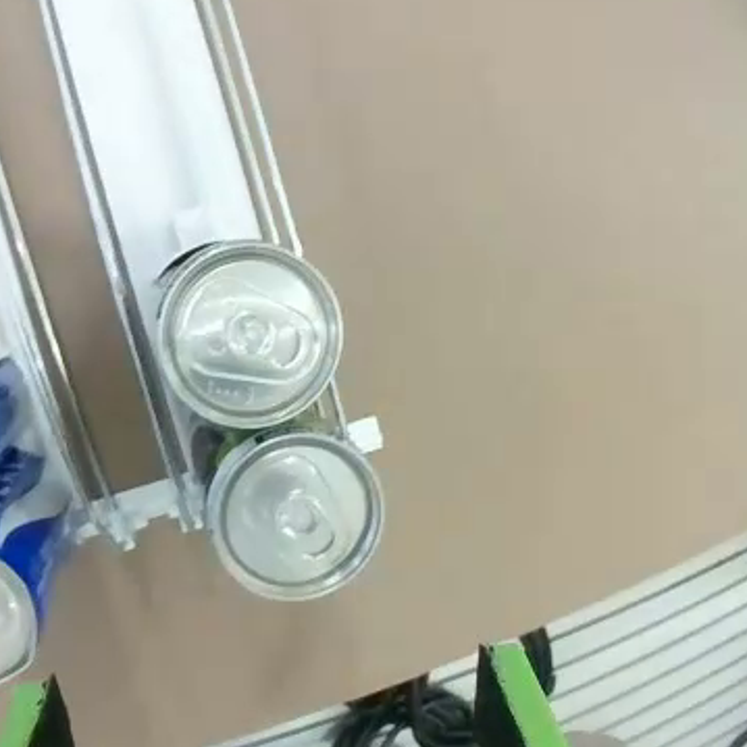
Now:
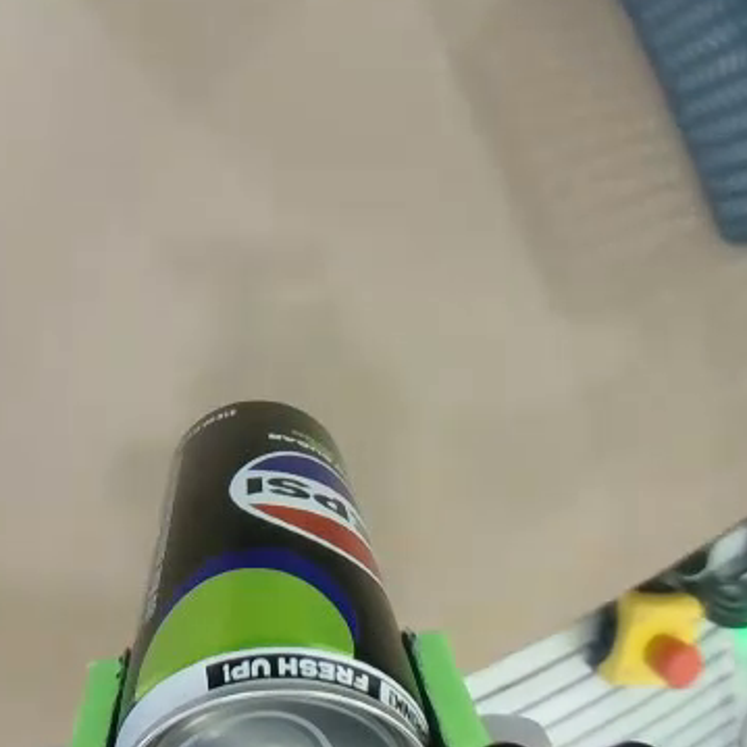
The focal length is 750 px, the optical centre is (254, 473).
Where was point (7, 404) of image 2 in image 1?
[480, 155]
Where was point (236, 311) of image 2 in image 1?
[677, 131]
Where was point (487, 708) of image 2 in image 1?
[707, 580]
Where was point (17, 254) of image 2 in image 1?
[503, 17]
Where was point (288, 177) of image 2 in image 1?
[713, 36]
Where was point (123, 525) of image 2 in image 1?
[570, 305]
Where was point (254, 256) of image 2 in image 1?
[691, 90]
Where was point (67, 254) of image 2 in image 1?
[549, 33]
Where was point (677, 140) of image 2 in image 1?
out of view
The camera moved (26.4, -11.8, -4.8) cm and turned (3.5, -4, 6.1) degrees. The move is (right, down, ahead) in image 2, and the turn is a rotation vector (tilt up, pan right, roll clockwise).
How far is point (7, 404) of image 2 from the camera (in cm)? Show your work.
Same point in image 1: (480, 155)
Lens distortion: too large to triangulate
Estimated depth ~ 40.6 cm
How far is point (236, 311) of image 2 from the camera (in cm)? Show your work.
Same point in image 1: (677, 131)
Lens distortion: too large to triangulate
Estimated depth ~ 40.8 cm
